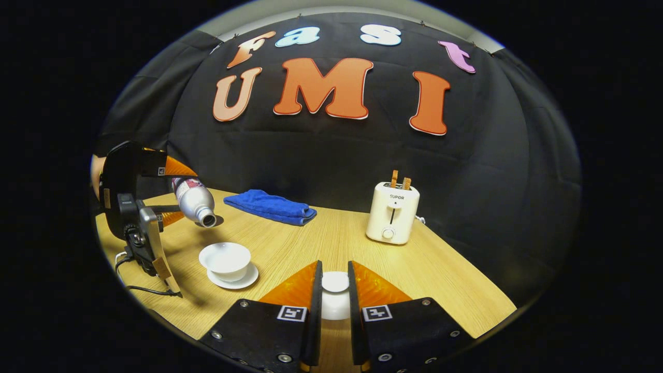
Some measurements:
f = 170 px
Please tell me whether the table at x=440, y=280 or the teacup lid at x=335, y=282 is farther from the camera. table
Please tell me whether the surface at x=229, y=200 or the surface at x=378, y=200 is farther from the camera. surface at x=229, y=200
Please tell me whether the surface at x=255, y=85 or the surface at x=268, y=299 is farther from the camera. surface at x=255, y=85
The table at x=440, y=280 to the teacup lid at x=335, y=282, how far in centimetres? 28.1
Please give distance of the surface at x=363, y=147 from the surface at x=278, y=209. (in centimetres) 38.1
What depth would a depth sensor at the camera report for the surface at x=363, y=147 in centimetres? 57.2
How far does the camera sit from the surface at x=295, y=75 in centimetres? 50.4
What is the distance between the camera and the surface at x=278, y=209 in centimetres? 53.3
